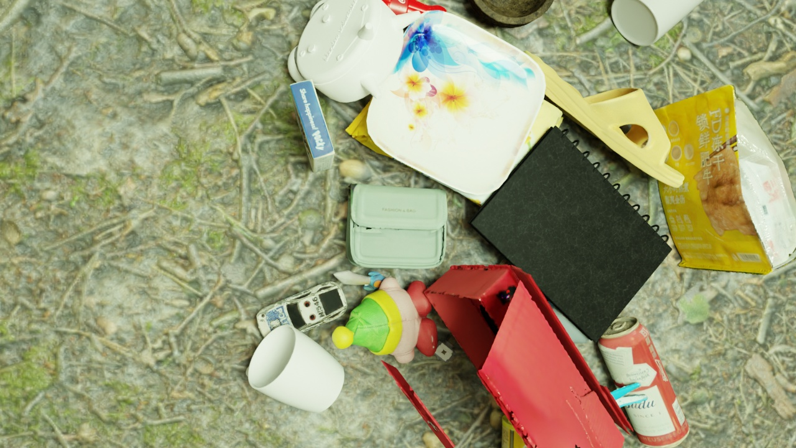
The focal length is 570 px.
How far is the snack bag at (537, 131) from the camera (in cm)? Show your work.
Opposite edges: (344, 130), (559, 126)
Real span across the view ≈ 27.4 cm
Span in the image = √((559 − 344)² + (130 − 126)²) = 215 px
Depth = focal length × real span / span in the image = 570 × 27.4 / 215 = 72.6 cm
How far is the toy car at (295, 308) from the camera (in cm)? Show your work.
Opposite edges: (258, 328), (344, 295)
Real span across the view ≈ 11.5 cm
Span in the image = √((344 − 258)² + (328 − 295)²) = 92 px
Depth = focal length × real span / span in the image = 570 × 11.5 / 92 = 71.2 cm
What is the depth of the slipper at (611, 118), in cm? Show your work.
Opposite edges: (536, 63), (683, 175)
Real span across the view ≈ 23.9 cm
Span in the image = √((683 − 536)² + (175 − 63)²) = 185 px
Depth = focal length × real span / span in the image = 570 × 23.9 / 185 = 73.6 cm
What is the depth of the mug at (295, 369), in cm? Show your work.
Opposite edges: (256, 348), (340, 393)
Real span across the view ≈ 11.5 cm
Span in the image = √((340 − 256)² + (393 − 348)²) = 95 px
Depth = focal length × real span / span in the image = 570 × 11.5 / 95 = 69.0 cm
